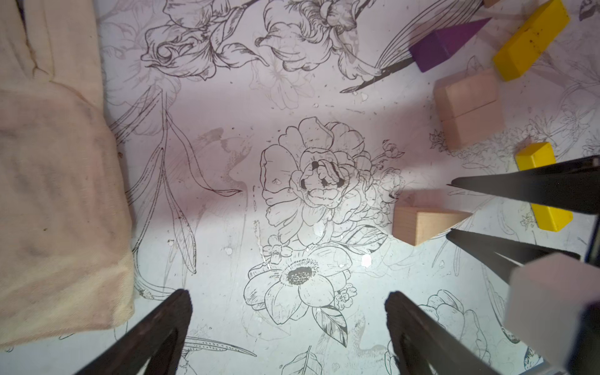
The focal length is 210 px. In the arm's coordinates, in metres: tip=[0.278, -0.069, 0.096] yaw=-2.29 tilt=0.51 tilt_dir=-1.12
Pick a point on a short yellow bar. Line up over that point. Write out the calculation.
Short yellow bar: at (536, 155)
Spot straight below the gripper: (268, 247)
Gap right in the image ≈ 0.280 m
Gap up in the image ≈ 0.078 m
Image right, in the arm's axes = (cos(yaw), sin(yaw)) = (cos(-2.29), sin(-2.29)) = (-0.659, -0.752)
Image up, in the arm's axes = (-sin(yaw), cos(yaw)) = (0.752, -0.659)
Move = gap right × image right + gap up × image up = 0.280 × (-0.659, -0.752) + 0.078 × (0.752, -0.659) = (-0.126, -0.262) m
Target = tip + move = (0.278, -0.069) + (-0.126, -0.262) = (0.152, -0.331) m
Length of the move = √((-0.126)² + (-0.262)²) = 0.291 m
Lined up to begin with (within 0.02 m)? 0.291 ≥ 0.02, so no
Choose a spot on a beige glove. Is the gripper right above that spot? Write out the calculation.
Beige glove: at (65, 220)
Spot straight below the gripper: (268, 247)
Gap right in the image ≈ -0.138 m
Gap up in the image ≈ 0.028 m
Image right, in the arm's axes = (cos(yaw), sin(yaw)) = (cos(-2.29), sin(-2.29)) = (-0.659, -0.752)
Image up, in the arm's axes = (-sin(yaw), cos(yaw)) = (0.752, -0.659)
Move = gap right × image right + gap up × image up = -0.138 × (-0.659, -0.752) + 0.028 × (0.752, -0.659) = (0.112, 0.085) m
Target = tip + move = (0.278, -0.069) + (0.112, 0.085) = (0.390, 0.016) m
Length of the move = √(0.112² + 0.085²) = 0.141 m
Lined up (within 0.02 m)? 0.141 ≥ 0.02, so no
